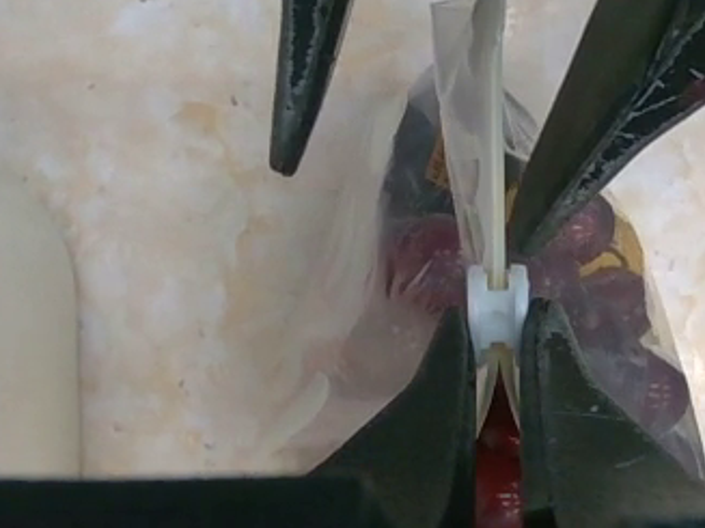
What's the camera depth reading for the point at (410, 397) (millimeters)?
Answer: 105 mm.
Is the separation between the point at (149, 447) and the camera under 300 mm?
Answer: No.
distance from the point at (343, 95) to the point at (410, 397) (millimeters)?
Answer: 311 mm.
